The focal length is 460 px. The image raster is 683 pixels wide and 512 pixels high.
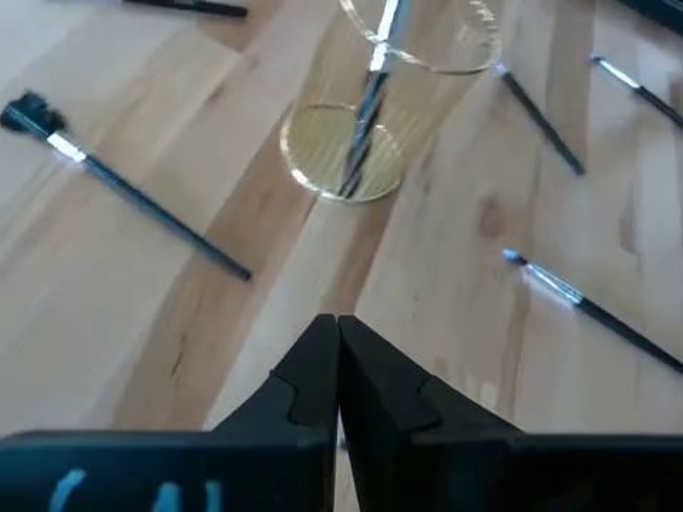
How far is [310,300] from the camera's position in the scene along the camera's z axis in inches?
9.34

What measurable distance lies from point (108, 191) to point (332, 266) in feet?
0.401

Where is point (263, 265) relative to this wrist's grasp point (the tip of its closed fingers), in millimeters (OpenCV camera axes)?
(-41, -15, 127)

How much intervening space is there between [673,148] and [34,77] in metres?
0.507

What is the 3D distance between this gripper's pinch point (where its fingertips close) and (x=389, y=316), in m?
0.142

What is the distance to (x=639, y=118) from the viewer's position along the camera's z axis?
0.443 metres

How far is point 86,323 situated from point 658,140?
482mm

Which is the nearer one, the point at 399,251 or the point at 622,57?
the point at 399,251

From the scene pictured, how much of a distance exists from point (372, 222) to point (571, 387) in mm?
146

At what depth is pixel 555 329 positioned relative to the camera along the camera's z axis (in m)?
0.286

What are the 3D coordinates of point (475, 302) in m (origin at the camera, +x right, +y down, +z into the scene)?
(0.077, 0.027, 0.275)

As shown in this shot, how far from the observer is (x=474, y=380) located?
0.250 m

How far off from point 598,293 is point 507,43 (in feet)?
0.799

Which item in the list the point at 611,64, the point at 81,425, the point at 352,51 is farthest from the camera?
the point at 611,64

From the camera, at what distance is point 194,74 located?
0.281 m

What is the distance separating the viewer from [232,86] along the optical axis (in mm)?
287

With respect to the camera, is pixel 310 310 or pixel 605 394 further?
pixel 605 394

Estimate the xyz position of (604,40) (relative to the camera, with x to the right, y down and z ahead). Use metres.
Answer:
(0.267, -0.221, 0.494)

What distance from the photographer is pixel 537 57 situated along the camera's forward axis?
43.2cm

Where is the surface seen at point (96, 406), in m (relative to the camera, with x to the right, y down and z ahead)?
(-0.101, 0.062, 0.179)

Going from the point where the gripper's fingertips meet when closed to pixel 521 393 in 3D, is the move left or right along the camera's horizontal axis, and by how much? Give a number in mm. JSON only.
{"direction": "right", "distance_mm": 96}

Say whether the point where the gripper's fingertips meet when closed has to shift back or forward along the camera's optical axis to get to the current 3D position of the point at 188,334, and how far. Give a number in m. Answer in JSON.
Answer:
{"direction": "forward", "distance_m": 0.097}

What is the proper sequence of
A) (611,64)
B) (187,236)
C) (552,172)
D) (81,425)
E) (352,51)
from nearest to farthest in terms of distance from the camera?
(81,425) → (352,51) → (187,236) → (552,172) → (611,64)

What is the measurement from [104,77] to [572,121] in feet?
1.183

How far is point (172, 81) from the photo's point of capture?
272mm

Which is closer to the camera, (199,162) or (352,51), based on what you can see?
(352,51)

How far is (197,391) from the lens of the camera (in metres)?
0.197
